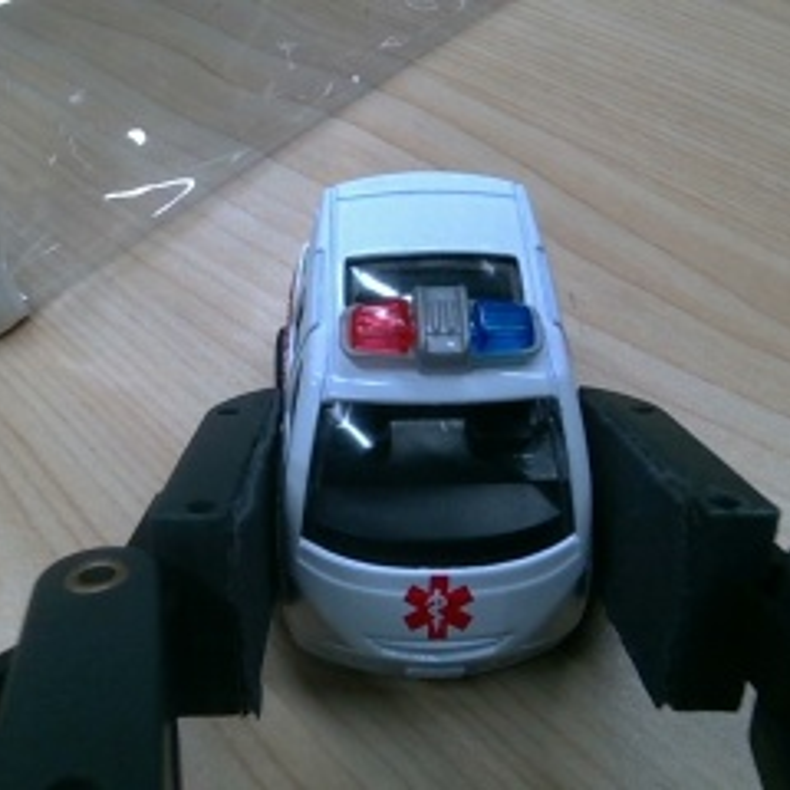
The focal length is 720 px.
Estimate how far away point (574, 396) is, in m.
0.081
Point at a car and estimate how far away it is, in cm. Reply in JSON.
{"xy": [432, 541], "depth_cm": 7.6}
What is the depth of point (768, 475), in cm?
11.6
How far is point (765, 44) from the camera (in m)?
0.178
